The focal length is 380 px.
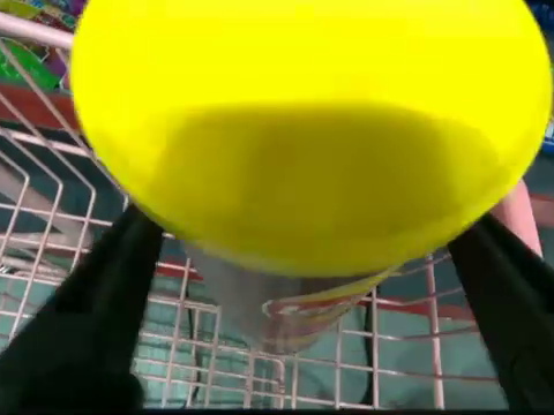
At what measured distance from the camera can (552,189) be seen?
17.28 inches

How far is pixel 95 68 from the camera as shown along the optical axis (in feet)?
0.201

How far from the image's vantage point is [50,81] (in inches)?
15.51

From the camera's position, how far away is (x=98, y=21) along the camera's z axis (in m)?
0.064

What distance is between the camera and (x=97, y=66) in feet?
0.201

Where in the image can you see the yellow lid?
[312, 115]
